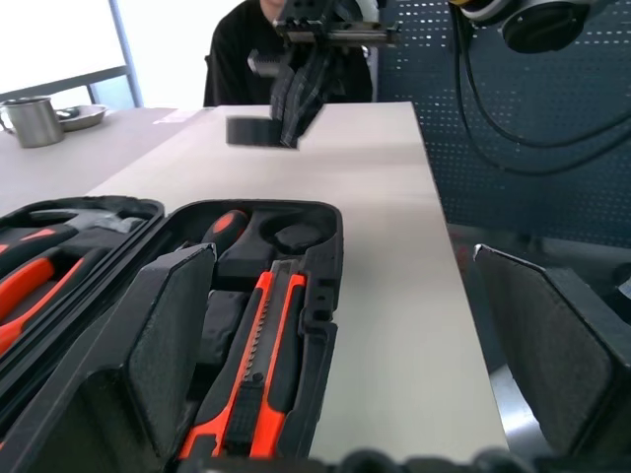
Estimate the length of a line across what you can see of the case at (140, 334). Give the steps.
Physical span ≈ 15.8 cm
Opposite edges: (22, 334), (334, 334)
Apparent span = 334 - 22 = 312 px
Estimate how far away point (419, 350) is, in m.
0.210
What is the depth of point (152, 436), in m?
0.065
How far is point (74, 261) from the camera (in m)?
0.271
